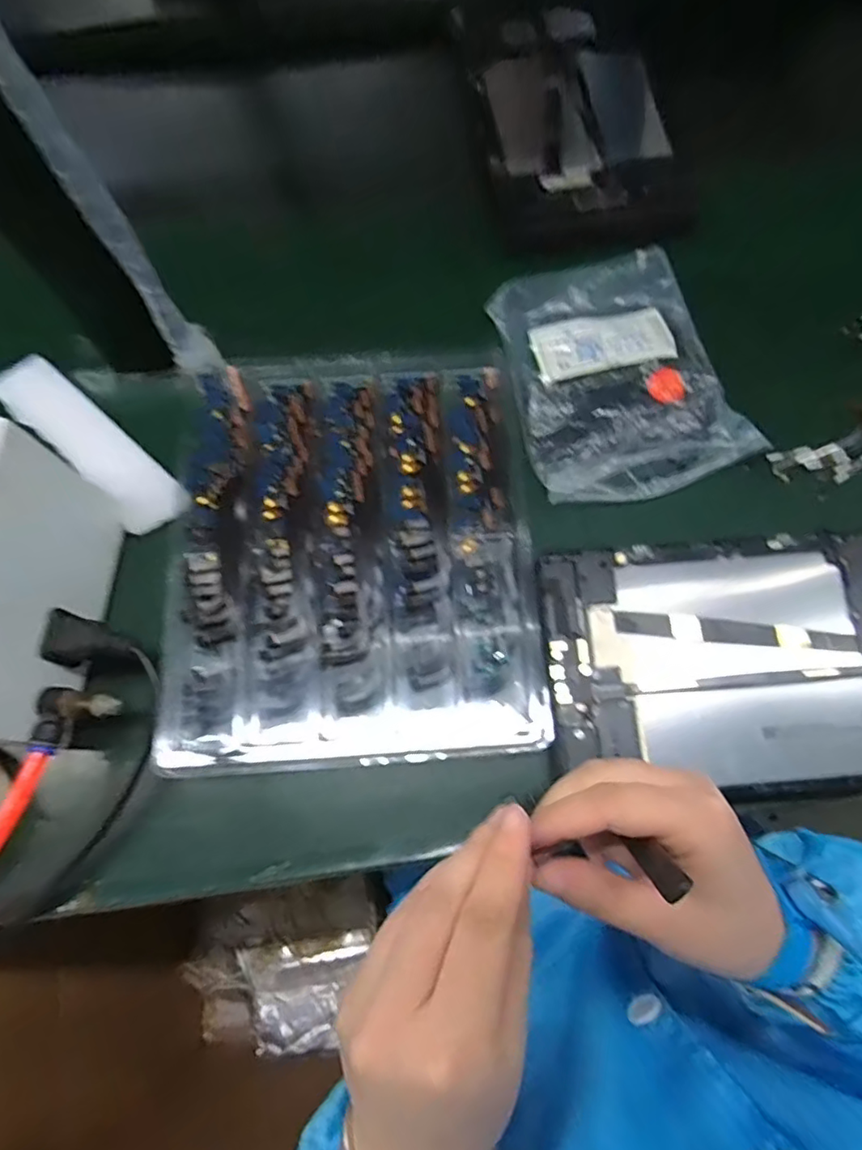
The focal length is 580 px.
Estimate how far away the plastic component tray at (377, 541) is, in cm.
36.4
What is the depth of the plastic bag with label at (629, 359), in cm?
38.6
